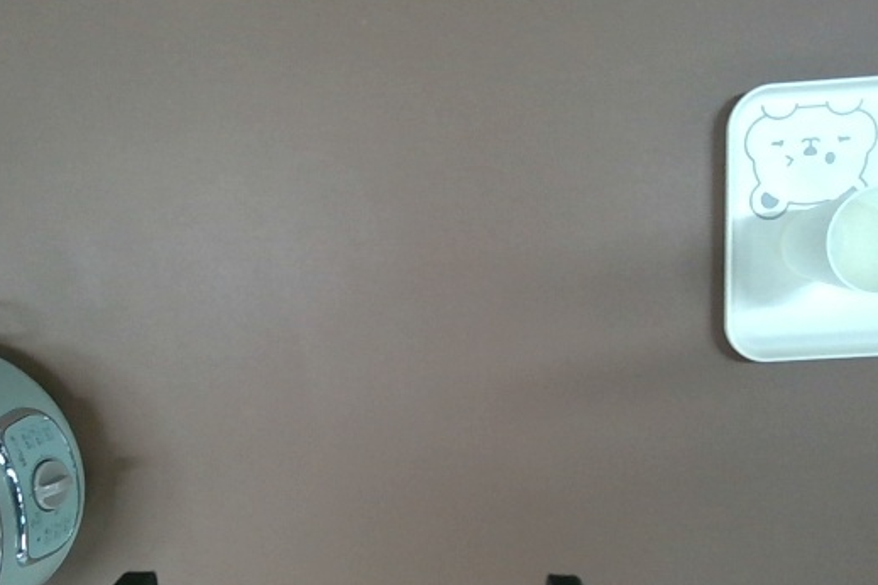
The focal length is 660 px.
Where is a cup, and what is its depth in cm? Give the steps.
Pixel: (863, 240)
Edge pixels: (854, 191), (854, 289)
Size in pixels = 289 - 191 = 98 px
Real size ≈ 7.1 cm
Distance = focal length * real size / size in pixels = 660 * 7.1 / 98 = 47.8 cm
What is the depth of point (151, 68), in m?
0.552
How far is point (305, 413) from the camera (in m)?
0.585
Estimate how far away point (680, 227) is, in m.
0.542
